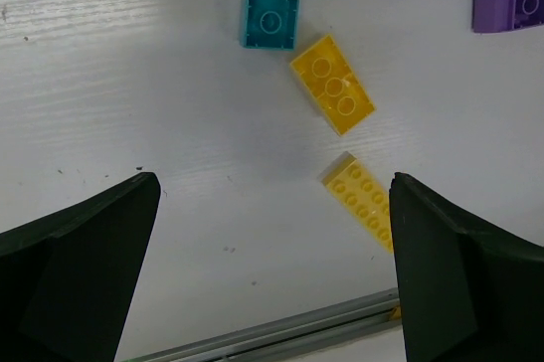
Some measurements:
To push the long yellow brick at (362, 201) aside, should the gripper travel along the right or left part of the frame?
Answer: Right.
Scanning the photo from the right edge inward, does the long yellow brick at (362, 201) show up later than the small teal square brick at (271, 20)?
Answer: No.
